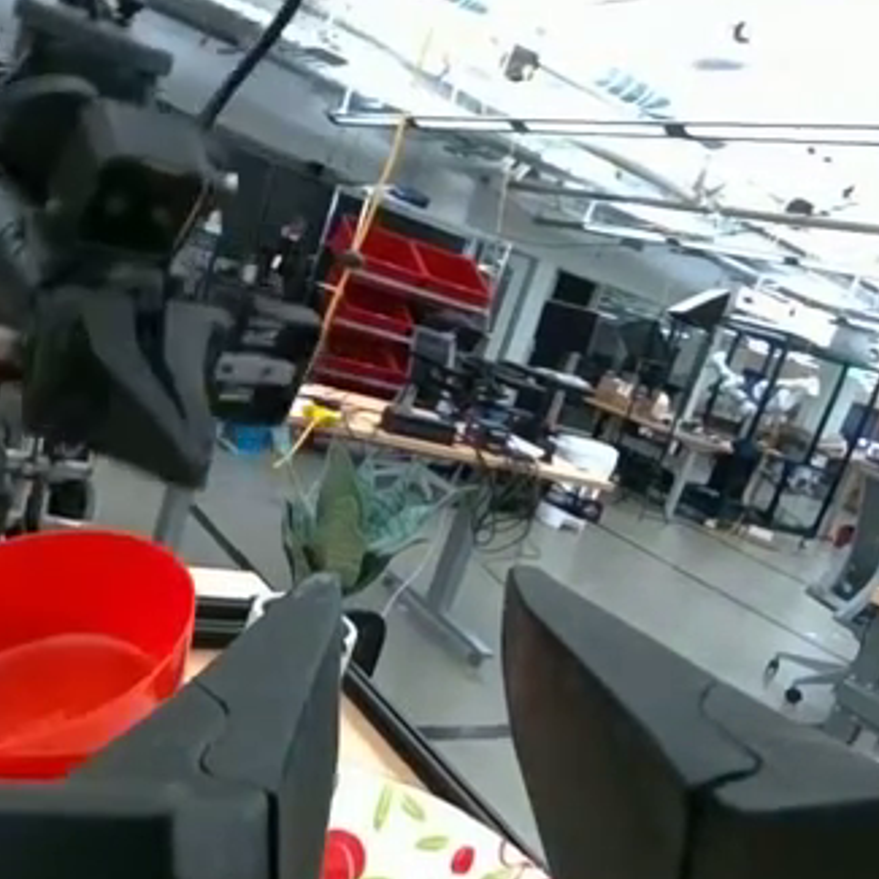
Which direction and how far sideways to align the fingertips with the plain red mini bowl at (14,655)?
(A) left: 0.14 m
(B) right: 0.14 m
Answer: A
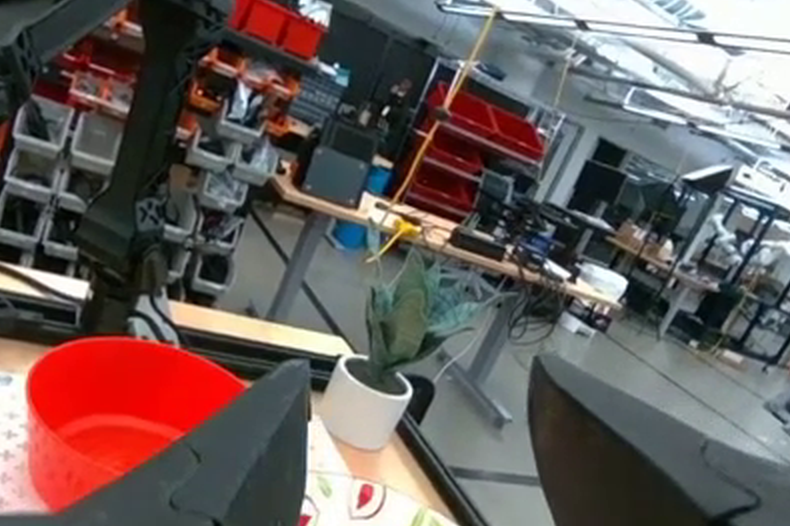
Which direction and how far sideways to align the fingertips with the plain red mini bowl at (129,415)?
(A) left: 0.13 m
(B) right: 0.13 m
Answer: A
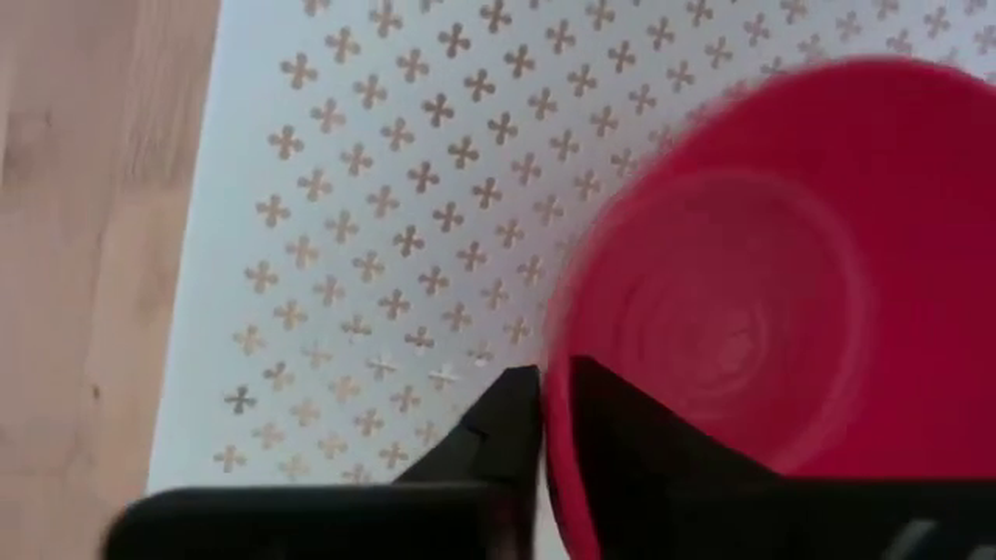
Which direction and how far sideways to align the fingertips with the plain red mini bowl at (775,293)?
(A) right: 0.06 m
(B) left: 0.06 m
Answer: A
